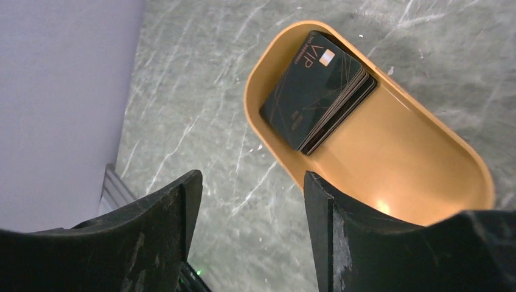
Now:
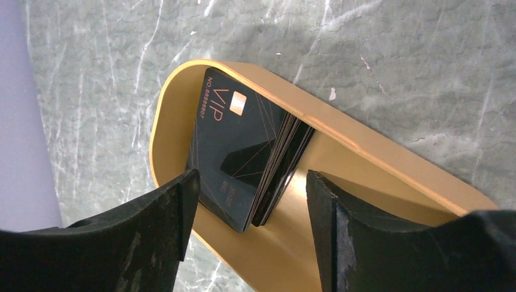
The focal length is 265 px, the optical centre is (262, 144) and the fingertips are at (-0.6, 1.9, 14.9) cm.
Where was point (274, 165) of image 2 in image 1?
[337, 106]
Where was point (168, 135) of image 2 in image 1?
[265, 71]
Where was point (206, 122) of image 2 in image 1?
[297, 67]
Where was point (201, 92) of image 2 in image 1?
[300, 46]
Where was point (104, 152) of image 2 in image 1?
[186, 84]
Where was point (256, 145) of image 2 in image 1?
[330, 88]
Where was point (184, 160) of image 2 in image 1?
[267, 94]
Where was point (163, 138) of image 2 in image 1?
[261, 72]
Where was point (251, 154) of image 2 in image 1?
[324, 94]
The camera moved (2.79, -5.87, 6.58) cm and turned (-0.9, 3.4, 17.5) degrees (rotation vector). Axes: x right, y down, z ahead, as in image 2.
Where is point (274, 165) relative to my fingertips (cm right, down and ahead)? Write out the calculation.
Same point in image 1: (337, 106)
Lens distortion: small
With the camera's turn undone = (337, 106) rotated by (0.9, -3.4, -17.5) degrees = (305, 84)
Disparity in y = 84 − 165 = -81 px
Pixels from centre = 84 − 144 = -60 px
Depth = (focal length × move down − pixels from centre × move ahead) / disparity = (265 × (-5.87) − (-60) × 6.58) / (-81) = (-1555.55 − (-394.8)) / (-81) = -1160.75 / (-81) = 14.3 cm
Right of the camera = (x − centre x) × depth / focal length = (274 − 262) × 14.3 / 265 = 0.6 cm
Down from the camera = (y − centre y) × depth / focal length = (165 − 144) × 14.3 / 265 = 1.1 cm
Offset = (right, down, depth) − fingertips = (0.6, 1.1, 14.3) − (-0.6, 1.9, 14.9) = (1.2, -0.8, -0.6) cm
Between the fingers? yes
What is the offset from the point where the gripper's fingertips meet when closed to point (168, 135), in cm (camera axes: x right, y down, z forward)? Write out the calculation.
Same point in image 1: (265, 71)
Lens distortion: small
With the camera's turn undone = (265, 71) rotated by (0.9, -3.4, -17.5) degrees = (227, 71)
Disparity in y = 71 − 135 = -64 px
Pixels from centre = 71 − 144 = -73 px
Depth = (focal length × move down − pixels from centre × move ahead) / disparity = (265 × (-5.87) − (-73) × 6.58) / (-64) = (-1555.55 − (-480.34)) / (-64) = -1075.21 / (-64) = 16.8 cm
Right of the camera = (x − centre x) × depth / focal length = (168 − 262) × 16.8 / 265 = -6.0 cm
Down from the camera = (y − centre y) × depth / focal length = (135 − 144) × 16.8 / 265 = -0.6 cm
Offset = (right, down, depth) − fingertips = (-6.0, -0.6, 16.8) − (-0.6, 1.9, 14.9) = (-5.4, -2.5, 1.9) cm
Between the fingers? no
